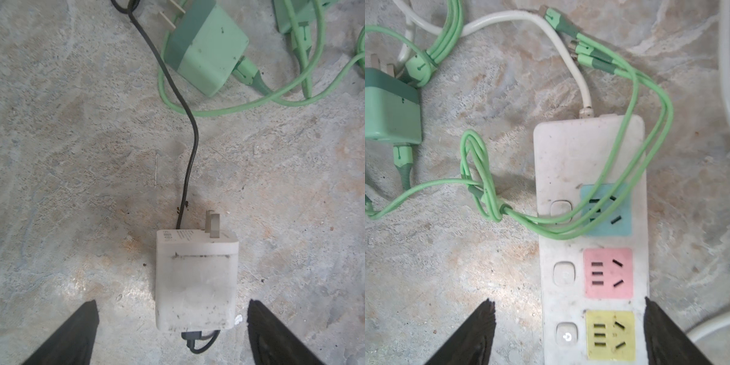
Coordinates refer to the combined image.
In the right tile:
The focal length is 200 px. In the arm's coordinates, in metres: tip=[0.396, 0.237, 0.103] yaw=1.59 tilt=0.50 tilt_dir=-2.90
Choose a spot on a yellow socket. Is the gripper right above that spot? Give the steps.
Yellow socket: pixel (610, 335)
Going straight down, the gripper lands at: (574, 270)
Error right in the image: about 0.026 m
Error up in the image: about -0.044 m
Image right, in the arm's axes = (cos(yaw), sin(yaw)) = (cos(1.59), sin(1.59)) = (-0.019, 1.000)
Image up, in the arm's axes = (-sin(yaw), cos(yaw)) = (-1.000, -0.019)
Move = error right * image right + error up * image up = 0.026 * (-0.019, 1.000) + (-0.044) * (-1.000, -0.019) = (0.044, 0.027) m
Goal = tip + move = (0.396, 0.237) + (0.044, 0.027) = (0.440, 0.264) m
Length of the move = sqrt(0.044^2 + 0.027^2) = 0.052 m
Lined up (within 0.02 m)? 0.052 >= 0.02, so no
